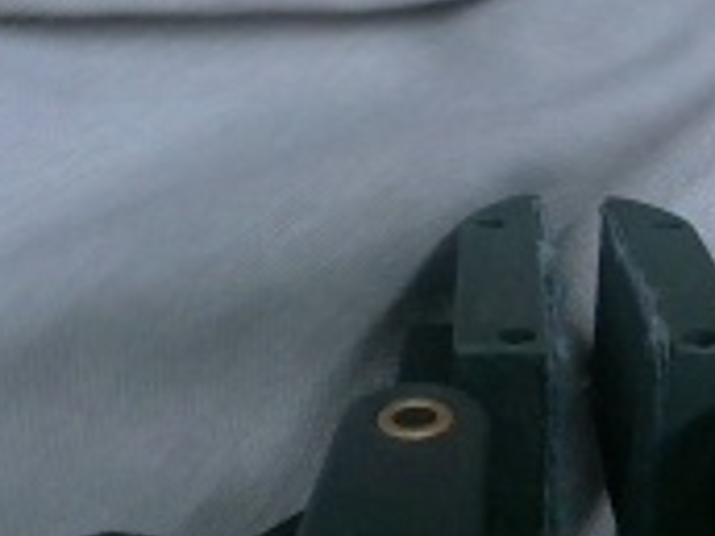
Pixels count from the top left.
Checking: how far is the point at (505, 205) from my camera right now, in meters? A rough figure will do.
0.10 metres.

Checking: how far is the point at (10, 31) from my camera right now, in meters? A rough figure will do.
0.13 metres.

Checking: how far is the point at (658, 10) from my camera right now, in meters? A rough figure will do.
0.12 metres.

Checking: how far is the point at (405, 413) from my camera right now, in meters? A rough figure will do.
0.07 metres.

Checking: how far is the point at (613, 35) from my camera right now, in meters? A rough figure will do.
0.12 metres.

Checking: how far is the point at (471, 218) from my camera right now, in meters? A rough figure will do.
0.10 metres.

